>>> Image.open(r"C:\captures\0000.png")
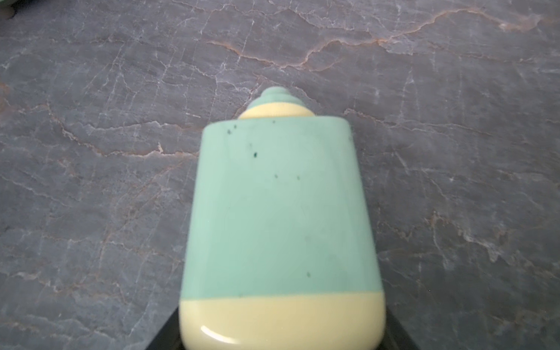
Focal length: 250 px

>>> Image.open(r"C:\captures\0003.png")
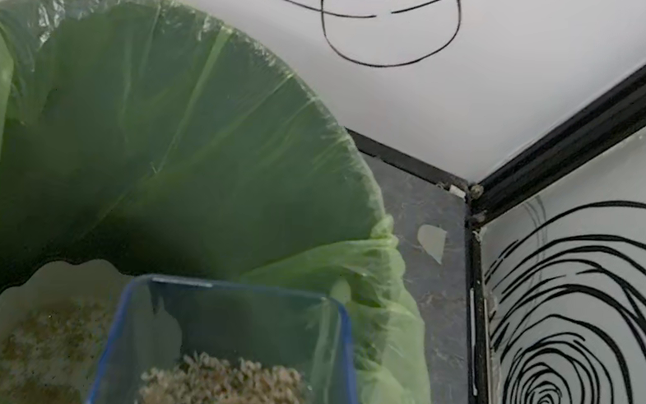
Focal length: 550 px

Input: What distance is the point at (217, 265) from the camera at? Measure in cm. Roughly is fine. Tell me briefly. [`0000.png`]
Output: Roughly 6 centimeters from the viewpoint.
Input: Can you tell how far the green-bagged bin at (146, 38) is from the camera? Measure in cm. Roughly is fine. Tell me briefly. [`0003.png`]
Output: Close to 23 centimeters.
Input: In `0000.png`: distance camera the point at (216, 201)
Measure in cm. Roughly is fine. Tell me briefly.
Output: 7 centimeters, roughly.
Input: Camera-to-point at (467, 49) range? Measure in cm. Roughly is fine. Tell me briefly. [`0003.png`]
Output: The depth is 53 centimeters.
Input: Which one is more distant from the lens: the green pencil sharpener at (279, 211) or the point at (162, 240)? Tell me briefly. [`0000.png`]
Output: The point at (162, 240) is further away.
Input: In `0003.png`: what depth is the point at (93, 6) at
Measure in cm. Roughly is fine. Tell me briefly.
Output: 21 centimeters.
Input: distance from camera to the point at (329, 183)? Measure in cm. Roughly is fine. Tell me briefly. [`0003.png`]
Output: Maybe 25 centimeters.
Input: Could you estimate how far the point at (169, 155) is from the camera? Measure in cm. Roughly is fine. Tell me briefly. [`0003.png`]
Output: Maybe 29 centimeters.
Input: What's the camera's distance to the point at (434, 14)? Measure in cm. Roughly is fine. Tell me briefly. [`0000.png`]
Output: I'd estimate 19 centimeters.
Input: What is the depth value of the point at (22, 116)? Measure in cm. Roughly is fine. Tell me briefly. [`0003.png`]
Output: I'd estimate 22 centimeters.
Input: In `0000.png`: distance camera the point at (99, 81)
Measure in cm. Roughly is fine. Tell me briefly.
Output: The point at (99, 81) sits about 19 centimeters away.
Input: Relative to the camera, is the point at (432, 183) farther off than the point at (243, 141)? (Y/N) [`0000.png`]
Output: Y
